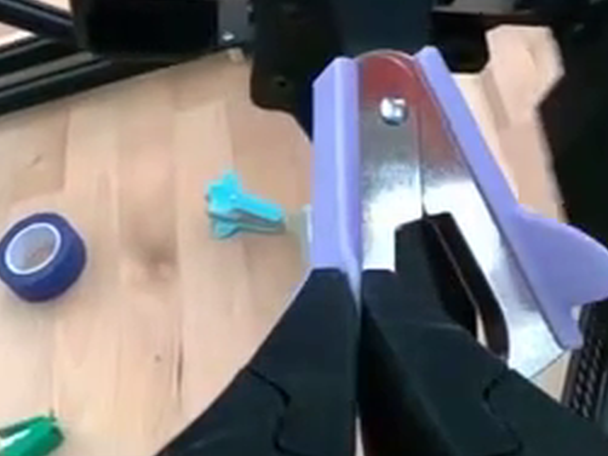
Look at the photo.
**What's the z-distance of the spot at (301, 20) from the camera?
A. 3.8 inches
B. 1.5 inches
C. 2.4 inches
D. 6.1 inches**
D. 6.1 inches

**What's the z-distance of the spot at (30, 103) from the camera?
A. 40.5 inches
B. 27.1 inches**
B. 27.1 inches

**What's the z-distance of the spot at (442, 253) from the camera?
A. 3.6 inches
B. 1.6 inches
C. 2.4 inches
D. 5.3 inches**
D. 5.3 inches

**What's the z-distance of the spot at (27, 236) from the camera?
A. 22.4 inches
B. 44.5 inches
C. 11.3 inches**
A. 22.4 inches

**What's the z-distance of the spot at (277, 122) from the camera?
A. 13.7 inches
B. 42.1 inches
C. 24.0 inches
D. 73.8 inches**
C. 24.0 inches

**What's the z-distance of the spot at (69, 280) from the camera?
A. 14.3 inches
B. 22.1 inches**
B. 22.1 inches

